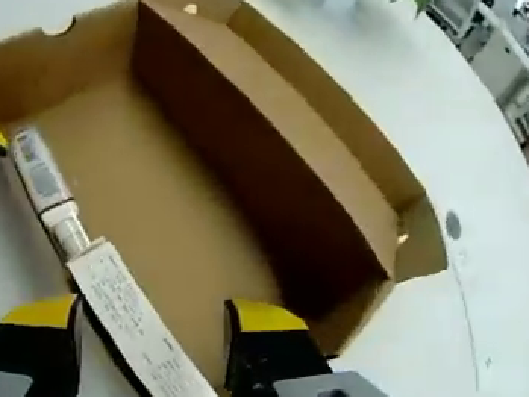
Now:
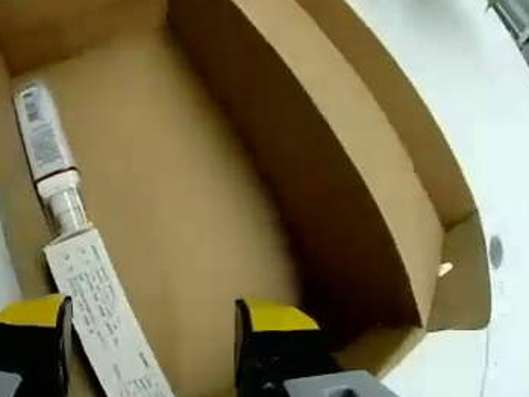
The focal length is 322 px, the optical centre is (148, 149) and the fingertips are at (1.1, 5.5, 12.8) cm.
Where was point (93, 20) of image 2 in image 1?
[73, 68]
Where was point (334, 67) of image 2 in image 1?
[280, 91]
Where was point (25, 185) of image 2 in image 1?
[34, 215]
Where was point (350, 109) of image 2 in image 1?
[300, 126]
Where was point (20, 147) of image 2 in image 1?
[21, 185]
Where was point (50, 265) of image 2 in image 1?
[75, 277]
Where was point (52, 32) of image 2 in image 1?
[39, 80]
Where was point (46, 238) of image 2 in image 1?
[57, 260]
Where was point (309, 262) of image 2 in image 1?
[282, 257]
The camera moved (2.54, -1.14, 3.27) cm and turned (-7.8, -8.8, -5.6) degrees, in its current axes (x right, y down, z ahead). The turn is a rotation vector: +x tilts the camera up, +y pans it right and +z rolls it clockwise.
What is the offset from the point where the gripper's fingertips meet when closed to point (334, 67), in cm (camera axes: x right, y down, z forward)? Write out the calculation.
Match in image 1: (280, 91)
Lens distortion: too large to triangulate
Estimated depth ≈ 21.4 cm
Right of the camera ≈ 14.4 cm
Down from the camera ≈ -6.4 cm
Offset = (right, down, depth) - fingertips = (14.4, -6.4, 21.4) - (1.1, 5.5, 12.8) = (13.3, -11.9, 8.6) cm
If I closed now, would that point be between the fingertips? no
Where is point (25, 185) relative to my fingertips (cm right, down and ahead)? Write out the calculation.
Match in image 1: (34, 215)
Lens distortion: small
Without the rotation = (34, 215) rotated by (7.8, 8.8, 5.6) degrees = (85, 160)
Shift in x = 85 - 25 = 60 px
Pixels from centre = 85 - 148 = -63 px
Depth = (focal length × move right - pixels from centre × move ahead) / shift = (322 × 2.54 - (-63) × 3.27) / 60 = (817.88 - (-206.01)) / 60 = 1023.89 / 60 = 17.1 cm
Right of the camera ≈ -6.9 cm
Down from the camera ≈ 2.0 cm
Offset = (right, down, depth) - fingertips = (-6.9, 2.0, 17.1) - (1.1, 5.5, 12.8) = (-8.0, -3.5, 4.3) cm
If I closed now, would that point be between the fingertips? no
